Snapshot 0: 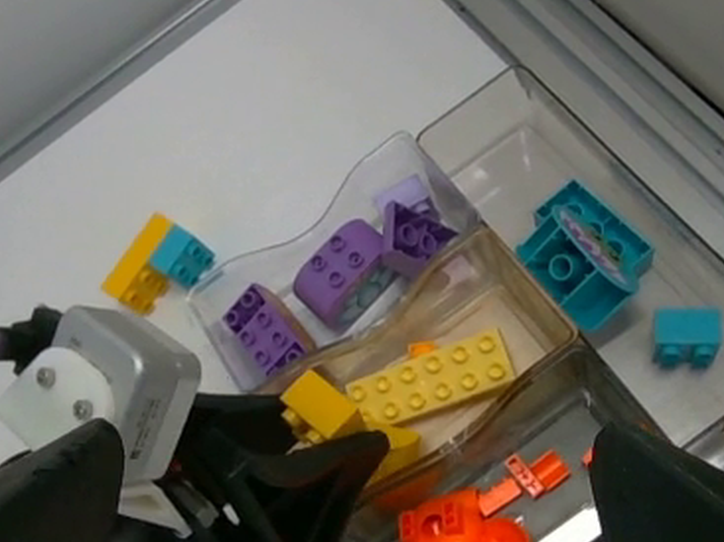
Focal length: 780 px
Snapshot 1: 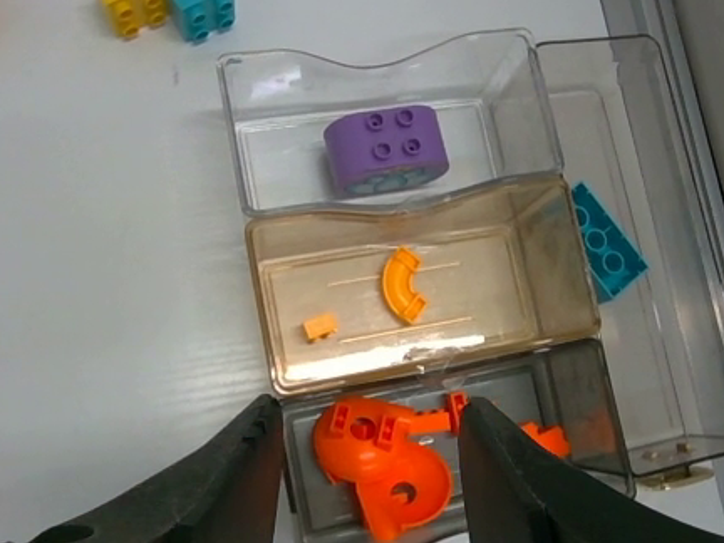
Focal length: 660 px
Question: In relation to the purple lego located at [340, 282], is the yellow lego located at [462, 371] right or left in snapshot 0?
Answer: right

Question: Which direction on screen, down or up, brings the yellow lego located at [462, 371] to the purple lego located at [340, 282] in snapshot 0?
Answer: up

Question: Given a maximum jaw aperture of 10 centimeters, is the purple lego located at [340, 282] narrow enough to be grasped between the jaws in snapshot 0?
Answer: yes

